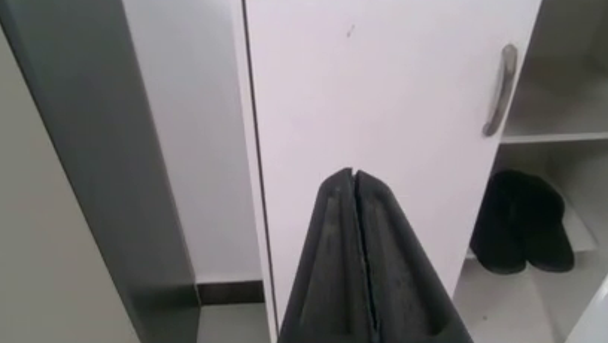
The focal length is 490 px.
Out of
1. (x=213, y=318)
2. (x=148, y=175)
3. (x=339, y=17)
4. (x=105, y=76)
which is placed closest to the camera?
(x=339, y=17)

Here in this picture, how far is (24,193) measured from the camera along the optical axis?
51.9 cm

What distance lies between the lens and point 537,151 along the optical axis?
85.7 centimetres

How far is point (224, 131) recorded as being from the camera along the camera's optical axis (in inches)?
32.35

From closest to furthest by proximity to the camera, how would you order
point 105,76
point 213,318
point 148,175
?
point 105,76 < point 148,175 < point 213,318

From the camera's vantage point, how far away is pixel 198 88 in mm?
771

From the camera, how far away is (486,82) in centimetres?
46.8

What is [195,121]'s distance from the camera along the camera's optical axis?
807 mm

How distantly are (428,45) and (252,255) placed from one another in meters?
0.67

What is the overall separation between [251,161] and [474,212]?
273 millimetres

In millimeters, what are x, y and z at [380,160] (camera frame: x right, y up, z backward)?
(82, 11, -518)

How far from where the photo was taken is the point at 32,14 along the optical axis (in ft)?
1.44

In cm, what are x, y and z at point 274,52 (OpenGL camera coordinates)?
(-2.5, 10.4, -43.7)

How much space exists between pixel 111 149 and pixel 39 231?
4.98 inches

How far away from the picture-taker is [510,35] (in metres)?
0.44

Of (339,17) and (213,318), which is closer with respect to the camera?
(339,17)

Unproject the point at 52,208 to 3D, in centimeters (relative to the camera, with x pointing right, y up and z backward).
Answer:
(-27.5, -4.1, -53.5)

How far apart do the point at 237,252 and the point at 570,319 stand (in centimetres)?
63.0

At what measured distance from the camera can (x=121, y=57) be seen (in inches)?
26.22

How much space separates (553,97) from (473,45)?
11.06 inches

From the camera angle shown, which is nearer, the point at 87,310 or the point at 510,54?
the point at 510,54

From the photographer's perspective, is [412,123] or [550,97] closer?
[412,123]

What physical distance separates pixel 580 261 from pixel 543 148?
20.9 cm
